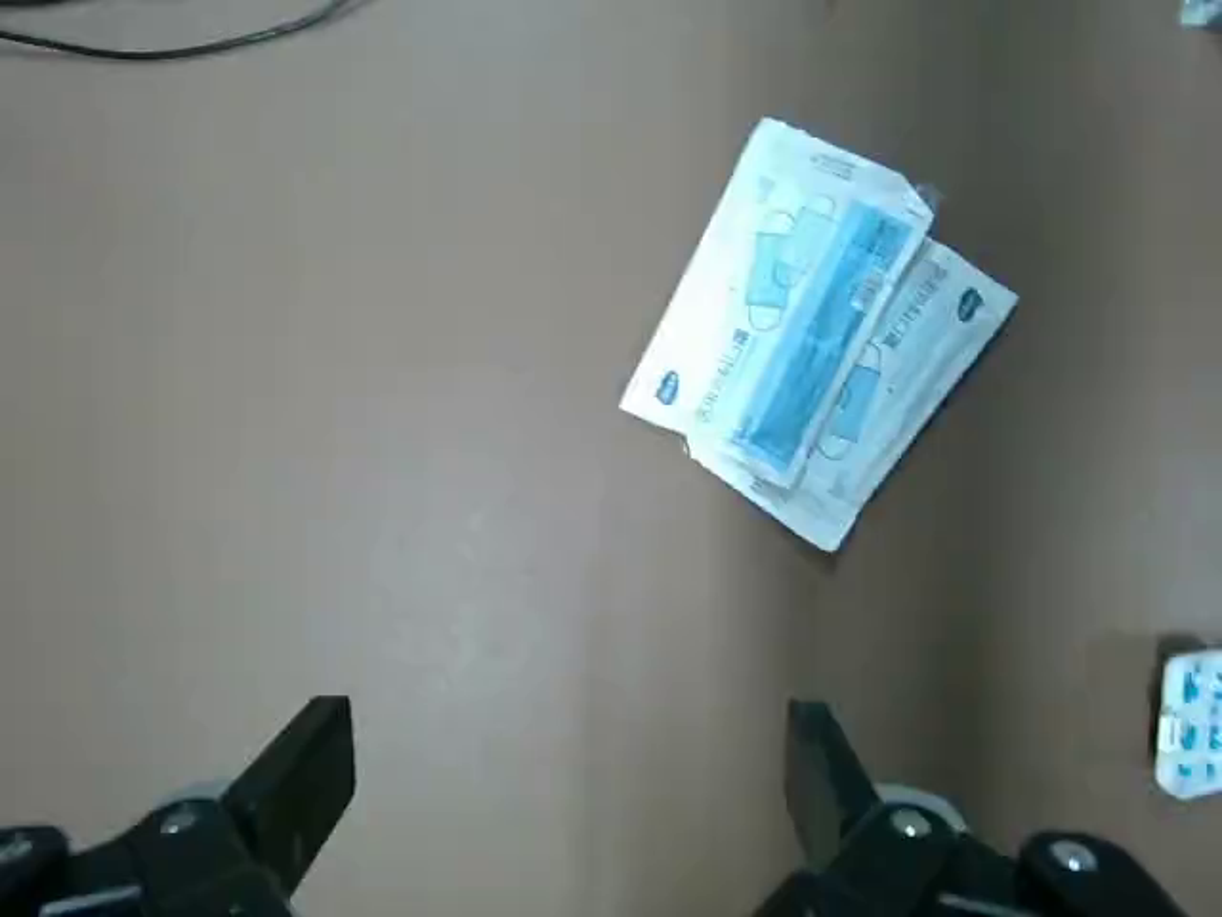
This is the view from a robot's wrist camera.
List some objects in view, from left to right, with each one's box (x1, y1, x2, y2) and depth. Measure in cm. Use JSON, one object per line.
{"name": "packaged blue face mask", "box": [621, 120, 934, 487], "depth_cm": 55.2}
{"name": "packaged blue face mask", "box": [691, 241, 1018, 552], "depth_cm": 55.9}

